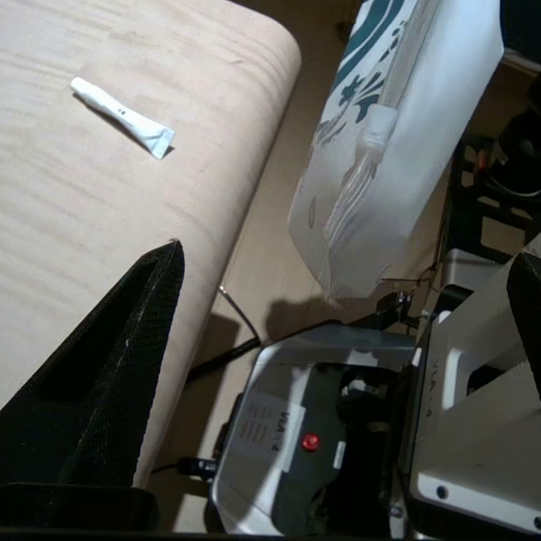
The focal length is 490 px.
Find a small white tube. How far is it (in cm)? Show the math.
Position in the image: (122, 118)
Opposite edges: (77, 76), (170, 148)
Span in pixels = sqrt((170 - 77)**2 + (148 - 76)**2) = 118 px
Real span ~ 7.5 cm
Depth = focal length * real span / span in pixels = 490 * 7.5 / 118 = 31.1 cm
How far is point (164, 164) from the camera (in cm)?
30.6
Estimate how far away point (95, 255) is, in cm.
26.5
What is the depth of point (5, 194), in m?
0.267
